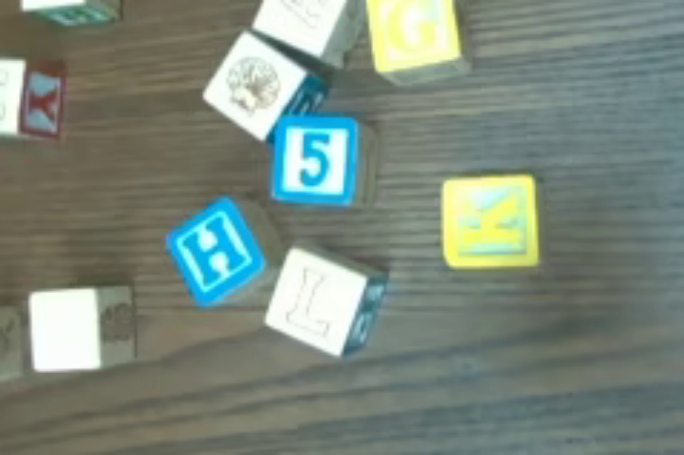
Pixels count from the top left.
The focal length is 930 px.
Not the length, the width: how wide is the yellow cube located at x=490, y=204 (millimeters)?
30
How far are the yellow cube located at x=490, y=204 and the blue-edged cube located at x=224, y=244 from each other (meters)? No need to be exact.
0.10
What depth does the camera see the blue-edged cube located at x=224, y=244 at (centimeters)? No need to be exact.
33
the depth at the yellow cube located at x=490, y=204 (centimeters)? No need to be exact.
30
